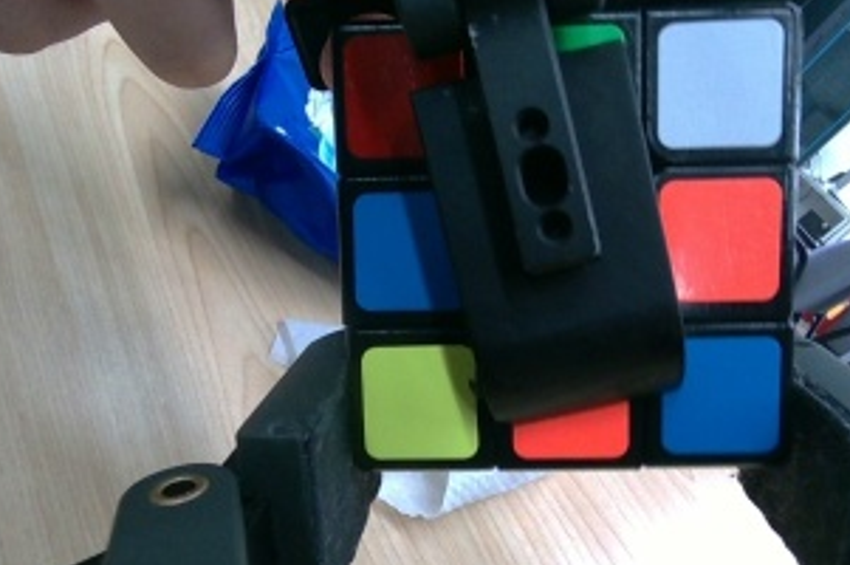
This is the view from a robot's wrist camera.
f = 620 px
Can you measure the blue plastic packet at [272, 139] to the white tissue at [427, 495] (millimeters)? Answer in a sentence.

The Euclidean distance from the blue plastic packet at [272, 139] to the white tissue at [427, 495] measures 139mm.

